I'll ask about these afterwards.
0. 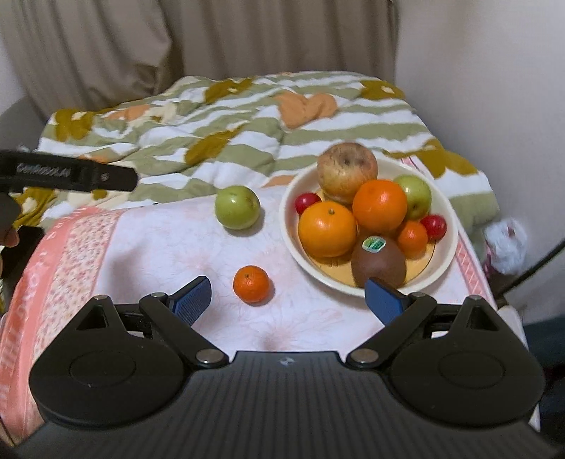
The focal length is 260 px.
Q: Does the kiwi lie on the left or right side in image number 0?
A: Right
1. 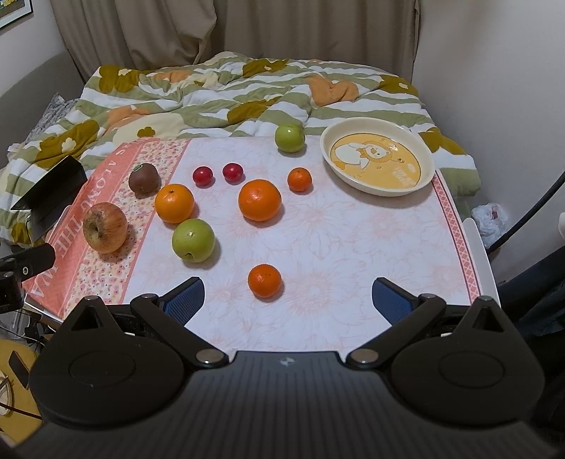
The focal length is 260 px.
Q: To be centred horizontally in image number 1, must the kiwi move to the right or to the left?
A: Right
